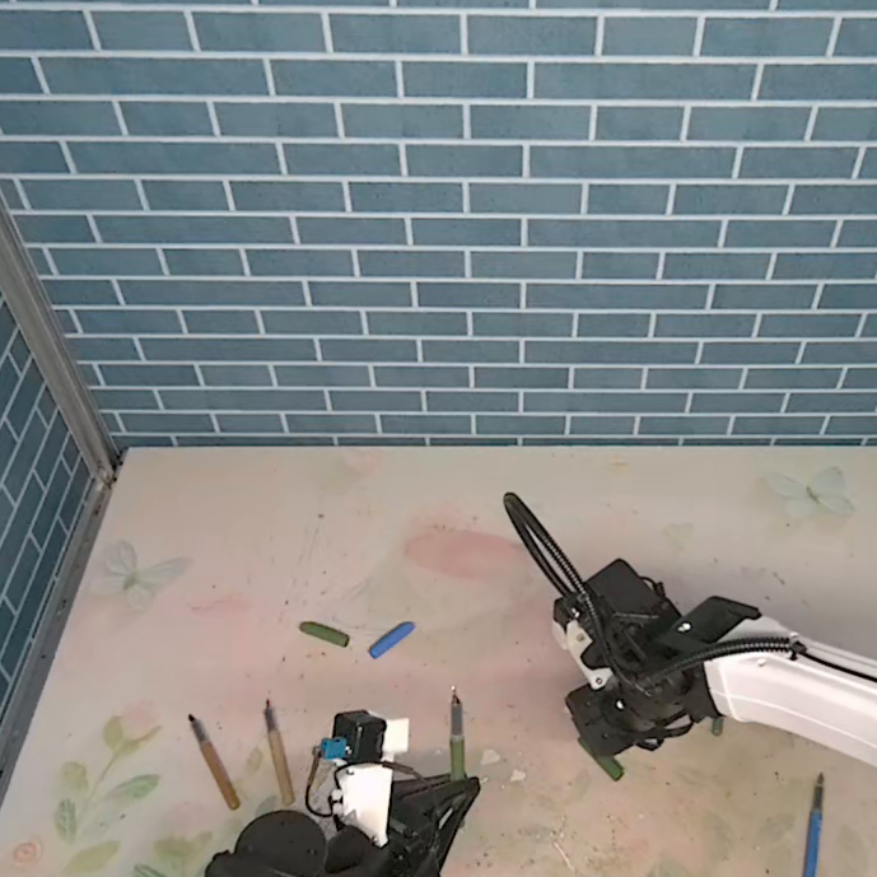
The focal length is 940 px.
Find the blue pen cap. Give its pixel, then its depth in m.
(396, 635), 1.054 m
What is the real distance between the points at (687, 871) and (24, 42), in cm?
99.1
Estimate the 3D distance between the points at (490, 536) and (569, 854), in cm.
41.2
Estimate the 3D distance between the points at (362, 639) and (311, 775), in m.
0.41
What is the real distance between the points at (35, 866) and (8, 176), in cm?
69.5
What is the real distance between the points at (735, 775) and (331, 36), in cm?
81.1
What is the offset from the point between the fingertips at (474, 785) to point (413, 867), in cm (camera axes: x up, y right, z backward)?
-3.1, -3.9, 9.9
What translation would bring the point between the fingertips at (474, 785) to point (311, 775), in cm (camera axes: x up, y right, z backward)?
3.6, -10.8, 11.0
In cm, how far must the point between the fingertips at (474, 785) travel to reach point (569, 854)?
19.4
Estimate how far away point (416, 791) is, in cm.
72.5
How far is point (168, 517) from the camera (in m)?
1.19
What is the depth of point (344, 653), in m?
1.04
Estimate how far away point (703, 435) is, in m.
1.25
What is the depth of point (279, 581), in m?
1.11
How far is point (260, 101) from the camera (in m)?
0.91
